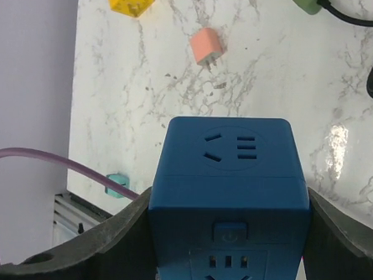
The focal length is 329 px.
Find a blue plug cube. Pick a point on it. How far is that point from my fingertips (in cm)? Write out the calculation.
Where the fingertips would meet: pixel (231, 195), depth: about 14.9 cm
Blue plug cube: pixel (230, 173), depth: about 12.6 cm
Ahead = object depth - fingertip depth = 12.6 - 14.9 = -2.3 cm
Right of the fingertips: about 0.0 cm
Down from the fingertips: about -1.1 cm
Distance = sqrt(ahead^2 + right^2 + down^2) = sqrt((-2.3)^2 + 0.0^2 + (-1.1)^2) = 2.5 cm
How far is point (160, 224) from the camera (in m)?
0.117
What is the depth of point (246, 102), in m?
0.487
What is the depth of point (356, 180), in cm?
39.4
